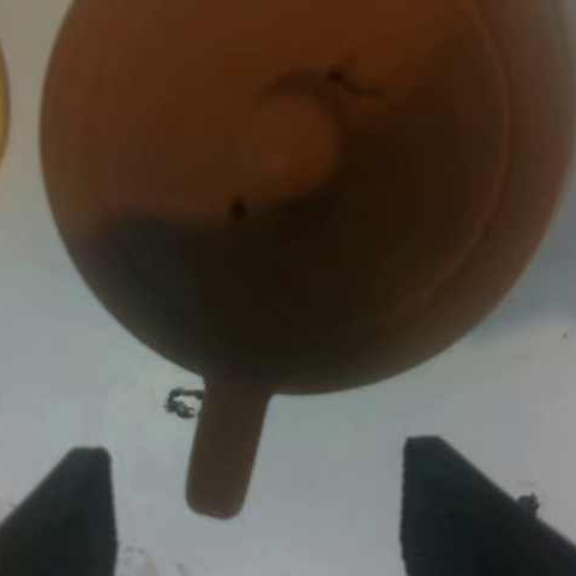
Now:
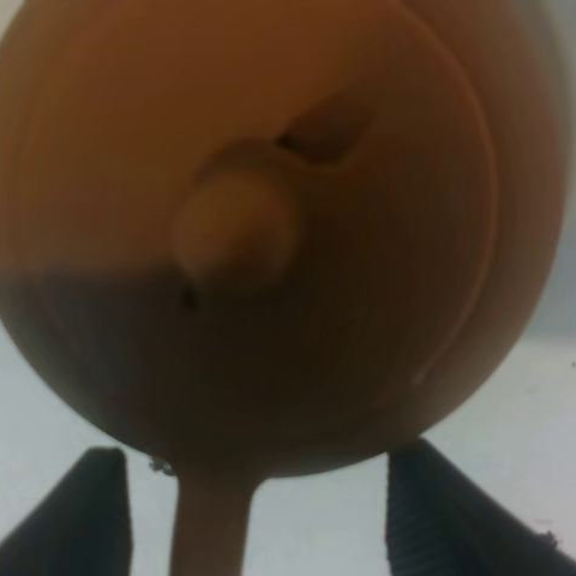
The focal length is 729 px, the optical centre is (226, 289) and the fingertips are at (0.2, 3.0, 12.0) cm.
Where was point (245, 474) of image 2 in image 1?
[263, 383]
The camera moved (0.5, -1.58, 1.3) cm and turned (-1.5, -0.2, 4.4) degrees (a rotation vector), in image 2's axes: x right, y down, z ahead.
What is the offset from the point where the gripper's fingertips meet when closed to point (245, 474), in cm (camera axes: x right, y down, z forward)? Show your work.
Same point in image 1: (263, 383)
Lens distortion: small
Without the rotation = (263, 383) rotated by (1.5, 0.2, -4.4) degrees = (272, 360)
Shift in y = 360 - 474 = -114 px
Pixels from centre = 360 - 289 = 71 px
Depth = (focal length * move down - pixels from centre * move ahead) / shift = (729 * (-1.58) - 71 * 1.3) / (-114) = (-1151.82 - 92.3) / (-114) = -1244.12 / (-114) = 10.9 cm
Right of the camera = (x - centre x) * depth / focal length = (245 - 226) * 10.9 / 729 = 0.3 cm
Down from the camera = (y - centre y) * depth / focal length = (474 - 289) * 10.9 / 729 = 2.8 cm
From the fingertips = (right, down, depth) - fingertips = (0.3, 2.8, 10.9) - (0.2, 3.0, 12.0) = (0.1, -0.2, -1.1) cm
Between the fingers? yes
